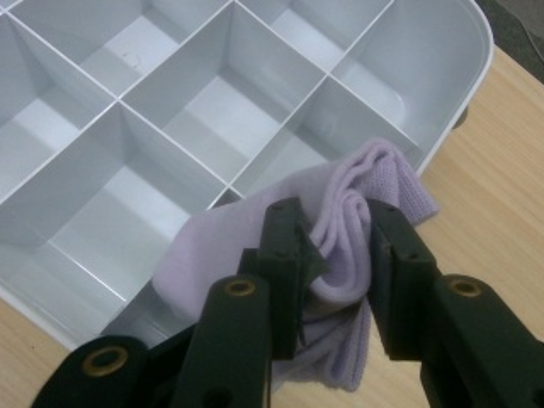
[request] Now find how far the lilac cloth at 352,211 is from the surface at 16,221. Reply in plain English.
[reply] About 15.0 cm, straight-line.
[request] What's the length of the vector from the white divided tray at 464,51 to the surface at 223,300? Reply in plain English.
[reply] Roughly 20.0 cm.
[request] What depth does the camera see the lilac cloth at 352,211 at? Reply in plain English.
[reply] The lilac cloth at 352,211 sits about 8.8 cm away.
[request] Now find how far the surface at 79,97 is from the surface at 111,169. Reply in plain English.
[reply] Approximately 4.3 cm.
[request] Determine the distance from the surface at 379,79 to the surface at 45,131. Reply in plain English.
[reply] Around 20.9 cm.
